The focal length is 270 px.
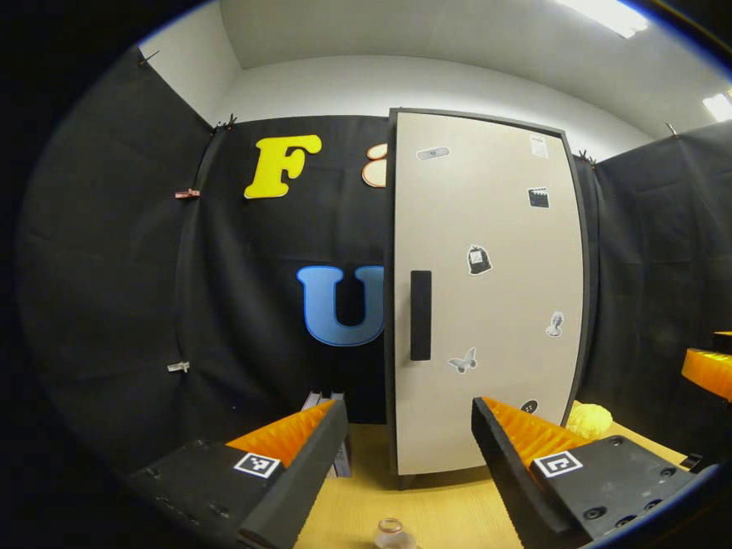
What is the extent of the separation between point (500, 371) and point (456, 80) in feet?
4.640

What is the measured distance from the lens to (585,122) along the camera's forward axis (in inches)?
34.98

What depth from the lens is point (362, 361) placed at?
2.744 feet

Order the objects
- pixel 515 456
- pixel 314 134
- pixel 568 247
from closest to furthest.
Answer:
pixel 515 456 → pixel 568 247 → pixel 314 134

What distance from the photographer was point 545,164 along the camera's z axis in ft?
1.283

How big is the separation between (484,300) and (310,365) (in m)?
0.664

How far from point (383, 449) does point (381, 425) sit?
157mm

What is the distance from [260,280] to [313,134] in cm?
66.4

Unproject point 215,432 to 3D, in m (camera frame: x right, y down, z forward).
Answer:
(-0.675, 0.735, 0.797)

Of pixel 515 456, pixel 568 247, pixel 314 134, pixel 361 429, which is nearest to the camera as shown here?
pixel 515 456

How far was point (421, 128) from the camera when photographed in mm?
425

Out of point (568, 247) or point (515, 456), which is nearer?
point (515, 456)

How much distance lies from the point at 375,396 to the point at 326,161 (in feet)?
3.190

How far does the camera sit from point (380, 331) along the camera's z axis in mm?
840

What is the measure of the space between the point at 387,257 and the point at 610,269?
1.268 meters

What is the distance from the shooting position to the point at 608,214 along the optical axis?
0.941 m

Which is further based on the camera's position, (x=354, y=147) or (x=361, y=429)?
(x=354, y=147)

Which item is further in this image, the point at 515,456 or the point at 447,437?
the point at 447,437

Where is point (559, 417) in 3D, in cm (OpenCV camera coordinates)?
(37.3, 33.4, 35.5)

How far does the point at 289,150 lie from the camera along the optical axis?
2.995ft

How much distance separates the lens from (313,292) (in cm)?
86.0

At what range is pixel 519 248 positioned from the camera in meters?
0.390

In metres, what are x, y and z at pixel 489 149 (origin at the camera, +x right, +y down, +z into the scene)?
(0.220, -0.269, 0.407)
